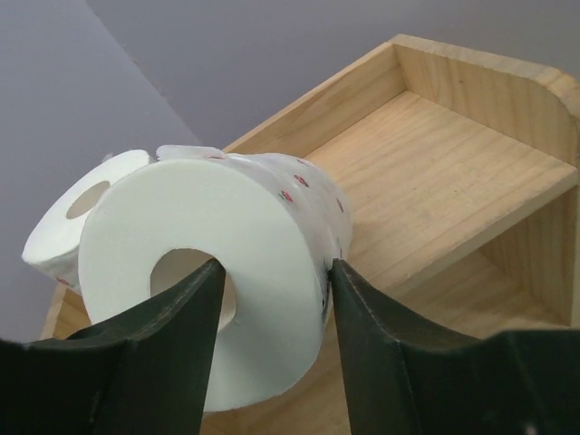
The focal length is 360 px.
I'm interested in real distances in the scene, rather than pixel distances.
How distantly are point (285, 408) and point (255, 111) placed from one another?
1.295 ft

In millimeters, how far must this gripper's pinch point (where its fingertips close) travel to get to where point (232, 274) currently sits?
23

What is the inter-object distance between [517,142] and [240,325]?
0.766ft

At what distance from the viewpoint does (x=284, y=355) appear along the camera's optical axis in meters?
0.136

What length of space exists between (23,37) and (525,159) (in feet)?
1.826

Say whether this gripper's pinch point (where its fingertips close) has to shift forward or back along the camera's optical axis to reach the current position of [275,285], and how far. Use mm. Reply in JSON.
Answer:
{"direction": "back", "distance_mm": 18}

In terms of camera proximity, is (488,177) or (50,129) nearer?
(488,177)

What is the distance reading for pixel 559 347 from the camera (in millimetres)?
32

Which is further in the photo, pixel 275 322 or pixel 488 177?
pixel 488 177

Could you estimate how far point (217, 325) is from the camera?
0.129 m

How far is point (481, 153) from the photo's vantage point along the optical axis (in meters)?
0.260

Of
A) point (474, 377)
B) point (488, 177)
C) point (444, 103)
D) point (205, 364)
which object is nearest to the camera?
point (474, 377)

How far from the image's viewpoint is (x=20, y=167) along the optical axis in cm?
48.0

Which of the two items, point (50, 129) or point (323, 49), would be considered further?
point (50, 129)

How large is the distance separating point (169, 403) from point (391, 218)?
209mm

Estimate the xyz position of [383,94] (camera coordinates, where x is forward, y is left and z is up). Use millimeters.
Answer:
(358, -92, 129)

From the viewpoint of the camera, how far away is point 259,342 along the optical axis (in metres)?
0.136

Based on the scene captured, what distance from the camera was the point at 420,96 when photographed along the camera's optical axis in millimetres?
342

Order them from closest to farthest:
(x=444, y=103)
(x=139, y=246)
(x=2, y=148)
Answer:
(x=139, y=246) < (x=444, y=103) < (x=2, y=148)

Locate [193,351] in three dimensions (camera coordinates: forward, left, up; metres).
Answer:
(0.100, 0.028, -0.037)

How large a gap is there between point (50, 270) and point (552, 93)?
1.054 feet

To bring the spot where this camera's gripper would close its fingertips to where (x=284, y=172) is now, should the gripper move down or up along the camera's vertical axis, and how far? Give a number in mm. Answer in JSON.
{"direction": "up", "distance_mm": 42}

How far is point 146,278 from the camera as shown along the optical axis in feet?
0.449

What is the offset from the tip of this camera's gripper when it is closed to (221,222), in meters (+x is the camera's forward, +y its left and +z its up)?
(-0.020, 0.019, 0.019)

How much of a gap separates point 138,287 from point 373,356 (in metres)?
0.103

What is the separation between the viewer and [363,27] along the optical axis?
368mm

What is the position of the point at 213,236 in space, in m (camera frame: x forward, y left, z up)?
(0.130, 0.029, -0.006)
